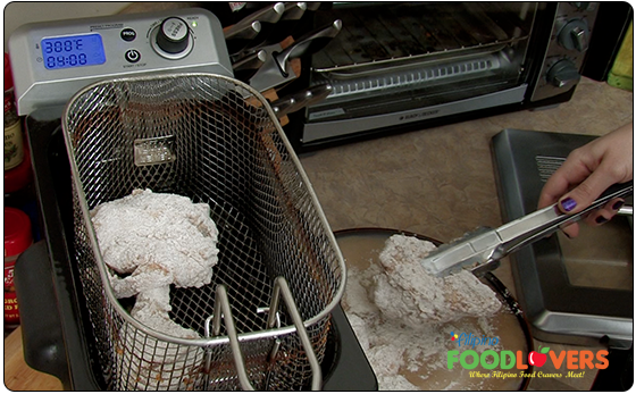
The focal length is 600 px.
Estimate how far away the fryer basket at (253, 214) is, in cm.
54.4
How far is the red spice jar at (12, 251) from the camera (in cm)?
65.7
